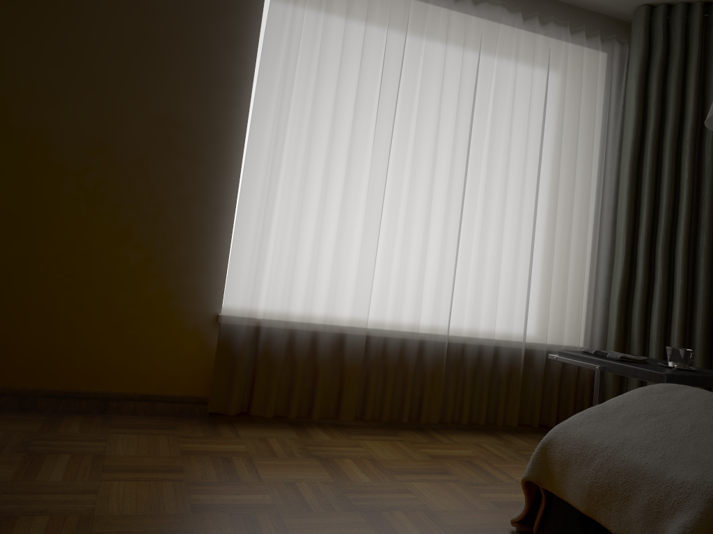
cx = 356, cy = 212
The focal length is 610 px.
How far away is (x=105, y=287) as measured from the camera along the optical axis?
2.73 meters

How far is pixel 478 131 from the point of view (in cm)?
330

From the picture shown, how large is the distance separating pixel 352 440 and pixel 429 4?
87.1 inches

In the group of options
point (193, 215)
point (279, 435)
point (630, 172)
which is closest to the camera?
point (279, 435)

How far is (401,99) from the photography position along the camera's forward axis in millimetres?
3171

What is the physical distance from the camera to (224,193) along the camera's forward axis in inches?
115

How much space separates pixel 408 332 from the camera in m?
3.12

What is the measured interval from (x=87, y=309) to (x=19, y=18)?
1303mm

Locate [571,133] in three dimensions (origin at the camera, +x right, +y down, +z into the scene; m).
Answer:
(1.23, -0.45, 3.52)

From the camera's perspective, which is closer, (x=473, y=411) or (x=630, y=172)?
(x=473, y=411)

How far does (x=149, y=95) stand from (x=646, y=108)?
273 centimetres

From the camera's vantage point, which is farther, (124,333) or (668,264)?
(668,264)

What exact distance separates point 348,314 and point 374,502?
3.58 feet

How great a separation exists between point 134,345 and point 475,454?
161 cm

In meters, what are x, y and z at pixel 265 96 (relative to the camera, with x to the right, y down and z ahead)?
(-0.43, -0.55, 2.93)

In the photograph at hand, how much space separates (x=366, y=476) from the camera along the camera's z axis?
229 centimetres

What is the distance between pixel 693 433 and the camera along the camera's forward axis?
1617 mm

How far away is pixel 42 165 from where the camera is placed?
8.78 ft

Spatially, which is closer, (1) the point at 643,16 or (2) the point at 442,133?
(2) the point at 442,133

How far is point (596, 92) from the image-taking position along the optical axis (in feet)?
11.7

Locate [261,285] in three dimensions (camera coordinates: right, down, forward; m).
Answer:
(-0.45, 0.35, 2.90)

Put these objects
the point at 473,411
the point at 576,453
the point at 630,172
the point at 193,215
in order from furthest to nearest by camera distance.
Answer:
the point at 630,172 → the point at 473,411 → the point at 193,215 → the point at 576,453

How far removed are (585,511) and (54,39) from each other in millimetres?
2716
